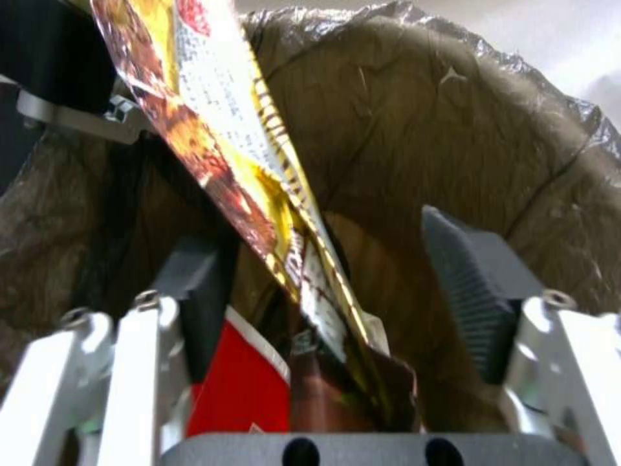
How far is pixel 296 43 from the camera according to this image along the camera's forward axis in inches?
7.70

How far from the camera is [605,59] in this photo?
12.34 inches

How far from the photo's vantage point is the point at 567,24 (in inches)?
12.12

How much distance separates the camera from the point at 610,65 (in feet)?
1.03

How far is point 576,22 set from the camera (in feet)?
1.01

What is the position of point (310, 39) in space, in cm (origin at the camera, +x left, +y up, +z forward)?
(0.0, 8.9, 19.2)

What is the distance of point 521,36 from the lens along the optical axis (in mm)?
306

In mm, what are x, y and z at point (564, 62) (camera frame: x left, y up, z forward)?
(-257, 129, 312)

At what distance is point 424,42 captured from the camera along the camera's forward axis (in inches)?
6.94

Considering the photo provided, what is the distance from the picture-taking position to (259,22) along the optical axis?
19.2cm

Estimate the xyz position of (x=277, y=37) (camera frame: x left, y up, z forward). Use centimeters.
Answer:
(2.1, 9.1, 19.5)

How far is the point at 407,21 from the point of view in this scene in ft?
0.58
